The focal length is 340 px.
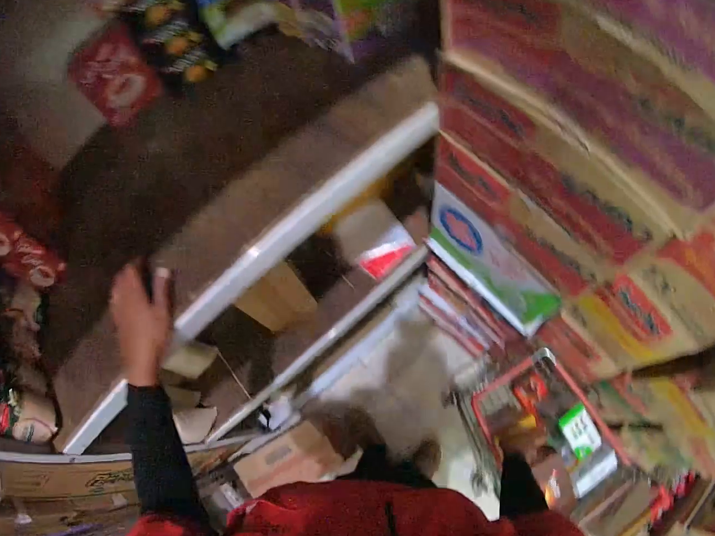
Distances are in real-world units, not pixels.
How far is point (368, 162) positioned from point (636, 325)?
482mm

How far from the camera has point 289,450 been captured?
1065 millimetres

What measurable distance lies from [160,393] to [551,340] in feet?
2.43

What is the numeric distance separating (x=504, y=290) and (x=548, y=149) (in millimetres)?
390

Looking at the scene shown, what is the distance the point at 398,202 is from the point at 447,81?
48.8 cm

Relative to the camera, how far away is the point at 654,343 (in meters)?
0.38

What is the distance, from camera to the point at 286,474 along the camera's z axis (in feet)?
3.17

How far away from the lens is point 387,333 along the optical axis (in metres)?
1.30

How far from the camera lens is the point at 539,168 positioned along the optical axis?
0.33 meters

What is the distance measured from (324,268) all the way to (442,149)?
1.480 ft

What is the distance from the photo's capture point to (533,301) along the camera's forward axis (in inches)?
22.45

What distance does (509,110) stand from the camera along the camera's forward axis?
0.31 meters

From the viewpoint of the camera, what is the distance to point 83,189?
44.3 centimetres

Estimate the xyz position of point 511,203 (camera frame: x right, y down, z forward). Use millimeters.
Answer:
(210, -88, 423)

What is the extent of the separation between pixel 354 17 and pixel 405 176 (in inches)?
18.47

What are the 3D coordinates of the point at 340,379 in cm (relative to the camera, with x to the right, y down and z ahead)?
(-7.0, 44.3, 130.1)

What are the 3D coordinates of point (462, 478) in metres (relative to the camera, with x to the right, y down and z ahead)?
(0.395, 0.820, 1.081)

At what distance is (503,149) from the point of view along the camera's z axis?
0.37m
